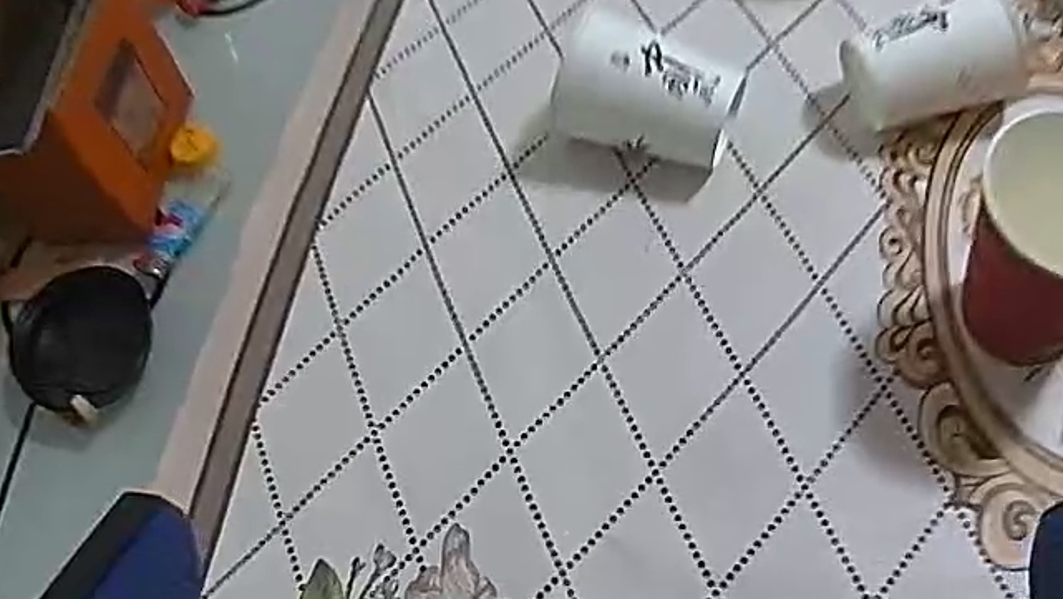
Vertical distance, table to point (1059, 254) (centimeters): 10.2
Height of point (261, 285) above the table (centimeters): 0.0
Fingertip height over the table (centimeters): 30.5
